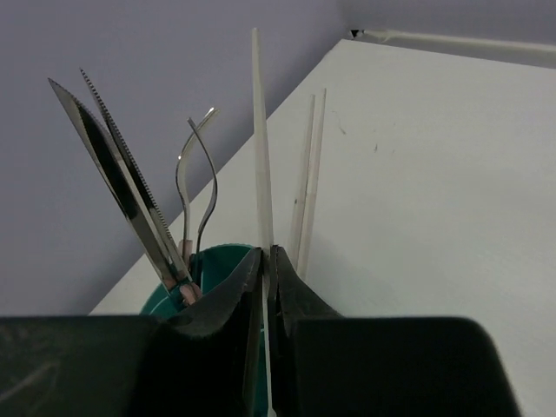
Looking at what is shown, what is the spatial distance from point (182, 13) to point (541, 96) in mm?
363

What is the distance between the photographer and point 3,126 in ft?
1.098

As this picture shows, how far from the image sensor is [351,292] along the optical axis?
0.282 m

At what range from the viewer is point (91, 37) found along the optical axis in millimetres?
341

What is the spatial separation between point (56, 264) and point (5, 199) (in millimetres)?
101

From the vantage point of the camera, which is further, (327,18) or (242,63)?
(327,18)

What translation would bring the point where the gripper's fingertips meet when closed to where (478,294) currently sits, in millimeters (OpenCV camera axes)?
(142, 38, 85)

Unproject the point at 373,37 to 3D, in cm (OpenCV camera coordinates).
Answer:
(12.8, -23.7, 46.6)

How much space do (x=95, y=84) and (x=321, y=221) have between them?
0.278m

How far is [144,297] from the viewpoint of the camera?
0.411 m

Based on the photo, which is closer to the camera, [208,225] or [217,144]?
[208,225]

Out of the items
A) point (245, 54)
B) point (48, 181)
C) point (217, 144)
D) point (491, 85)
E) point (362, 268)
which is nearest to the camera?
point (362, 268)

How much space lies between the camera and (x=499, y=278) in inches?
9.15

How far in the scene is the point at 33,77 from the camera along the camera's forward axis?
33.0 cm

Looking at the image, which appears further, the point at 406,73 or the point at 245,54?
the point at 245,54

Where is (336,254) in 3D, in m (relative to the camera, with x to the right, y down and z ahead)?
(0.051, 0.039, 0.308)

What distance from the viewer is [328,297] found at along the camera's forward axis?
0.290 m

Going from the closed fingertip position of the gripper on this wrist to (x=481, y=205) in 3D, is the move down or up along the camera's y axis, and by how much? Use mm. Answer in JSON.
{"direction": "up", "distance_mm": 24}

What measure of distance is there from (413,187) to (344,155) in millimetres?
87

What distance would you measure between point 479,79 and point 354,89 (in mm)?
136

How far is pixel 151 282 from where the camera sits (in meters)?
0.419

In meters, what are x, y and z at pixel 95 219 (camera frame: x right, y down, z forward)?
(-0.230, 0.010, 0.426)

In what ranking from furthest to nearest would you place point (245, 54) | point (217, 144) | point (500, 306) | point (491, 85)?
point (217, 144) → point (245, 54) → point (491, 85) → point (500, 306)

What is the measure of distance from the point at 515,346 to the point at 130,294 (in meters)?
0.399

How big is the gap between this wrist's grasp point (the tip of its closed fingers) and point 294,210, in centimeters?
20.1

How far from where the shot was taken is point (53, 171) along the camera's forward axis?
376mm

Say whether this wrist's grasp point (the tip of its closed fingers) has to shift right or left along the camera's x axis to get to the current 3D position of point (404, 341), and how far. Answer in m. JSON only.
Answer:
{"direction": "right", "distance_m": 0.017}
